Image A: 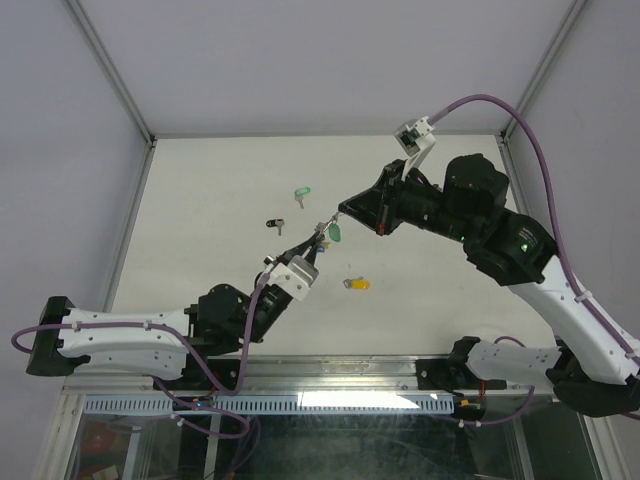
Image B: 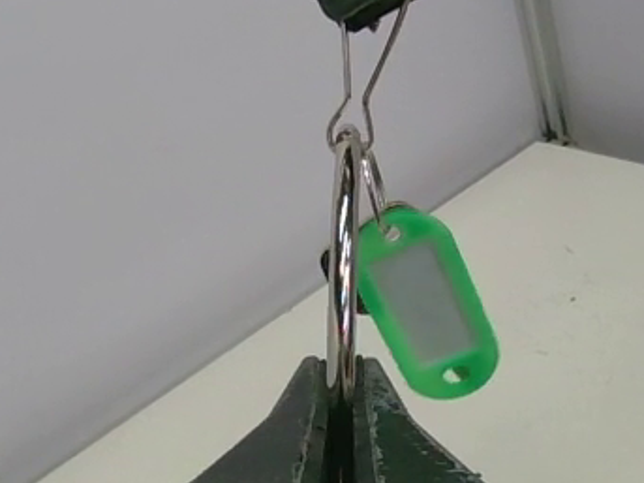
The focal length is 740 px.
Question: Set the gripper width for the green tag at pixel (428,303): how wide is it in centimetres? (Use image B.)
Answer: Roughly 2.3 cm.

